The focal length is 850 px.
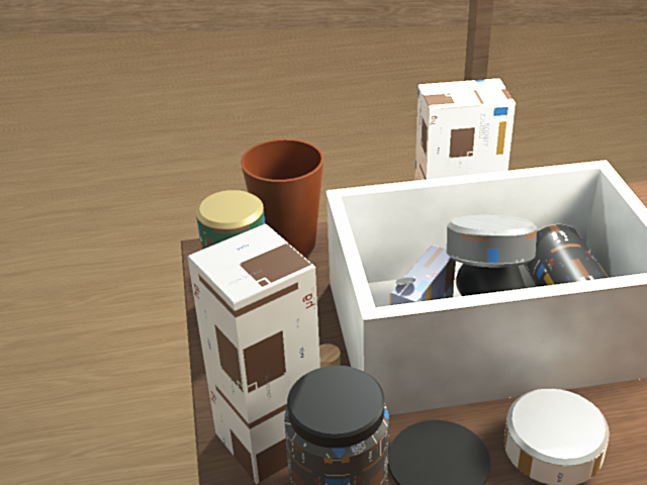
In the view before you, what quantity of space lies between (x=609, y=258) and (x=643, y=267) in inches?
2.93

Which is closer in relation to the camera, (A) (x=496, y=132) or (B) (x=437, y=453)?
(B) (x=437, y=453)

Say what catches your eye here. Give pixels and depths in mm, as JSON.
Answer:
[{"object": "coaster", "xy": [438, 455], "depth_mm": 726}, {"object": "can", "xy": [491, 240], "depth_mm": 770}, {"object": "box", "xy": [255, 340], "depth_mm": 627}, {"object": "jar", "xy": [337, 428], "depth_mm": 602}]

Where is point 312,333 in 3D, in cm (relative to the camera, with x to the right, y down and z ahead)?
(-0.8, 7.2, 66.2)

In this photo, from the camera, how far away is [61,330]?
2.258 m

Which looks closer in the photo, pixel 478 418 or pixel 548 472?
pixel 548 472

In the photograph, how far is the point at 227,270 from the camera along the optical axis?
0.626 meters

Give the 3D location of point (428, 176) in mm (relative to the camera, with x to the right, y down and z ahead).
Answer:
(116, -73, 935)

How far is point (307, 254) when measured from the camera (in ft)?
3.188

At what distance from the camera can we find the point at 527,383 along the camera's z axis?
774mm

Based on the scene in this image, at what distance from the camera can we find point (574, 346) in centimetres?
75.5

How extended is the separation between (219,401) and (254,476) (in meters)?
0.069

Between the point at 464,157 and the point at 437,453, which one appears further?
the point at 464,157

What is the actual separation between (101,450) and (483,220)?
137.9cm

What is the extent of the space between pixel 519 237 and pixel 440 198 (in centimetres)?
12.0

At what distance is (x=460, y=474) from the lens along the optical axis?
2.326ft

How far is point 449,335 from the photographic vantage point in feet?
2.373

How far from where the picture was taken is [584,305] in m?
0.727
